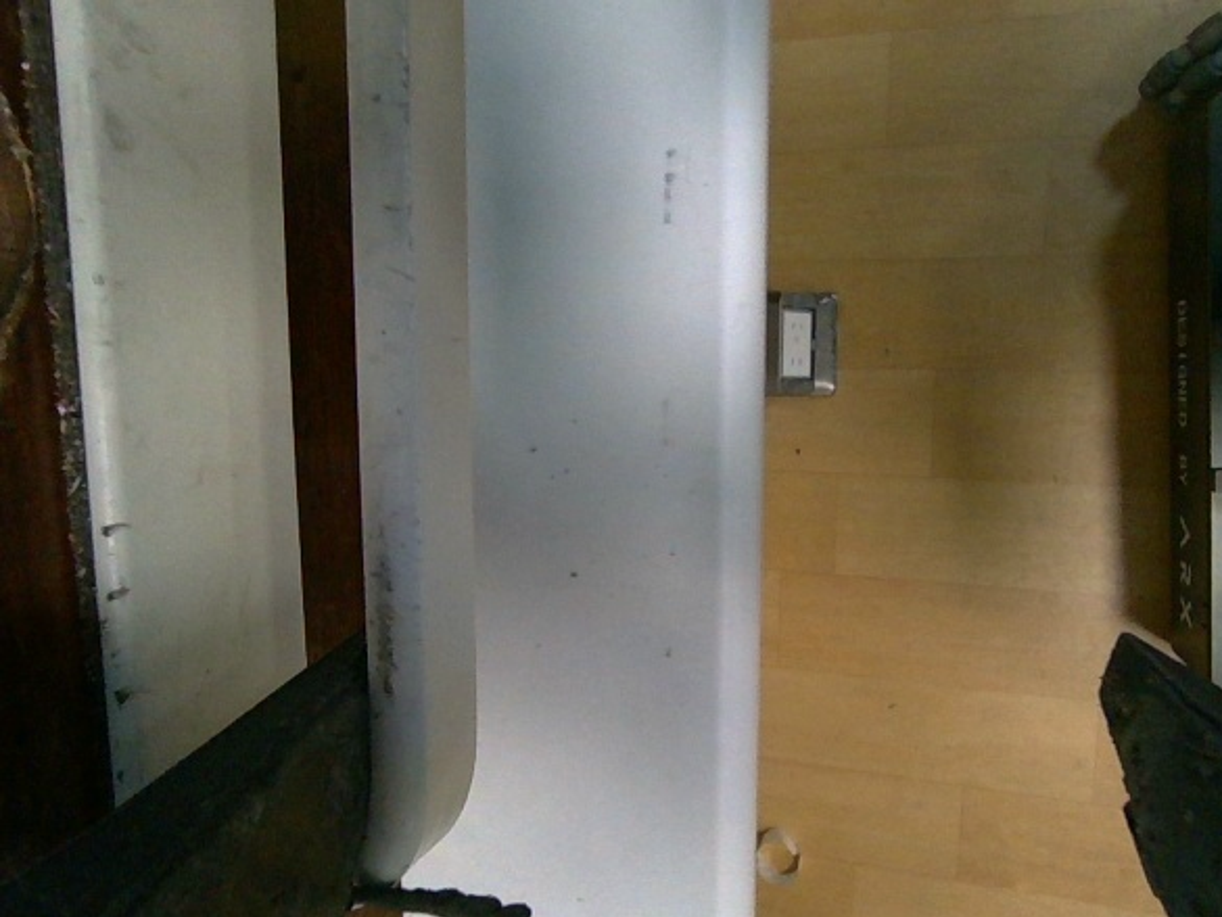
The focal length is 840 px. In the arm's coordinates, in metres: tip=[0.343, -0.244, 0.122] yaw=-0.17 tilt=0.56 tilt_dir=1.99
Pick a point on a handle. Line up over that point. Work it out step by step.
Handle: pixel (414, 418)
Where the gripper would land: (928, 488)
Offset right in the image: about -0.028 m
Offset up in the image: about 0.028 m
Image right, in the arm's axes = (cos(yaw), sin(yaw)) = (cos(-0.17), sin(-0.17)) = (0.986, -0.169)
Image up, in the arm's axes = (-sin(yaw), cos(yaw)) = (0.169, 0.986)
Move = offset right * image right + offset up * image up = -0.028 * (0.986, -0.169) + 0.028 * (0.169, 0.986) = (-0.023, 0.032) m
New position = tip + move = (0.343, -0.244) + (-0.023, 0.032) = (0.320, -0.212) m
Distance to move = sqrt((-0.023)^2 + 0.032^2) = 0.039 m
Lined up to begin with (within 0.02 m)? 0.039 >= 0.02, so no
